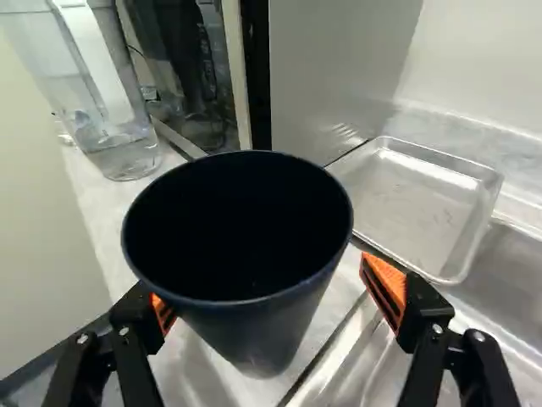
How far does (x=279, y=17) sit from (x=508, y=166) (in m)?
0.473

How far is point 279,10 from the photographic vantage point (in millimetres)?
166

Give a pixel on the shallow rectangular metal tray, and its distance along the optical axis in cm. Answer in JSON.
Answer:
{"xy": [415, 199], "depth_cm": 33.4}

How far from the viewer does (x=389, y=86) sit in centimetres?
38.8

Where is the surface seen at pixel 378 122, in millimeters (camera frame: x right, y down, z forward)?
(212, -192, 431)

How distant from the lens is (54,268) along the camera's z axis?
66.5cm

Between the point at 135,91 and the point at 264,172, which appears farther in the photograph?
the point at 135,91

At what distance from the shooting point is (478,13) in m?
0.314

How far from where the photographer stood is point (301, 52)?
203 mm

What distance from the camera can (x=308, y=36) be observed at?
7.84 inches

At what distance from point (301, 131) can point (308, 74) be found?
0.211 ft

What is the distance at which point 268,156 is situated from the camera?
0.114 meters

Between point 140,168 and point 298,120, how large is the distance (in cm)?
31.2

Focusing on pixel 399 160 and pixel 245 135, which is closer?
pixel 245 135

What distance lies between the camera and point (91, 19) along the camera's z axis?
20.2 cm

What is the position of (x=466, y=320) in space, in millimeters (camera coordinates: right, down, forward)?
(349, 203, 368)

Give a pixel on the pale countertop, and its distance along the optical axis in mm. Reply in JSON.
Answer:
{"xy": [196, 373], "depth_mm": 170}

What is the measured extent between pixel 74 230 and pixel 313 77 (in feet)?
2.820

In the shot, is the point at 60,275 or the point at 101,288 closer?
the point at 60,275
